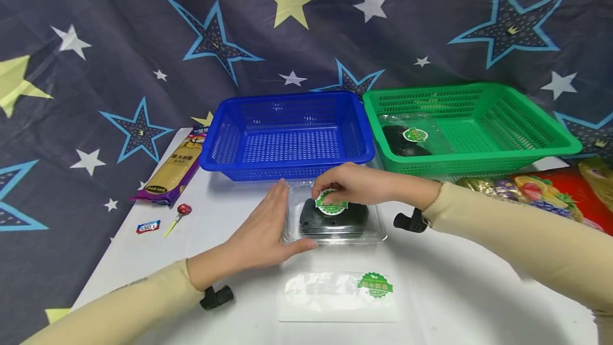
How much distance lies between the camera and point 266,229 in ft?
1.091

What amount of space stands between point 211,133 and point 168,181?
6.32 inches

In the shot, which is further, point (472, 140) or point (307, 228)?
point (472, 140)

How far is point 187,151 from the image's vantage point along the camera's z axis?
1.909ft

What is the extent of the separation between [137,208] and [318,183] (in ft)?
1.406

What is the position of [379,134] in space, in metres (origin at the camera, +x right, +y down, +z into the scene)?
(0.162, -0.084, 0.450)

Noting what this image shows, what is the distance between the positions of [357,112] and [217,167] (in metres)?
0.331

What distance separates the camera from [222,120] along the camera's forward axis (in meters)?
0.548

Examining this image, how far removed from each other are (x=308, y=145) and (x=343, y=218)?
25.8 cm

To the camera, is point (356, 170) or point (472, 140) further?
point (472, 140)

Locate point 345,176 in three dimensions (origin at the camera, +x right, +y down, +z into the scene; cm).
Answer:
(6.8, 0.6, 32.4)

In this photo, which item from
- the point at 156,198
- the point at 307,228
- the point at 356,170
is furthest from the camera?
the point at 156,198

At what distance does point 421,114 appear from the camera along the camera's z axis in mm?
544

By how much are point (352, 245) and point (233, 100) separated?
0.472m

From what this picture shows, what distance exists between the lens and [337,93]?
56.5 centimetres

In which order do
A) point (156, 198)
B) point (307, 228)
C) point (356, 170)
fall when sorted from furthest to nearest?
point (156, 198) → point (307, 228) → point (356, 170)

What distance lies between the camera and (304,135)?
2.032ft

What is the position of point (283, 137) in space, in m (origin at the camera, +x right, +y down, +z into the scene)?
(-0.042, -0.108, 0.622)

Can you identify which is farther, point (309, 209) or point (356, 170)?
point (309, 209)

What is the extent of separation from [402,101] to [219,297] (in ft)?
2.017

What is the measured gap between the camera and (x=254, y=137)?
0.628 metres

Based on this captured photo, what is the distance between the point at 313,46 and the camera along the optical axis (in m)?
0.465

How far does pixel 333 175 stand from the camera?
0.338 meters
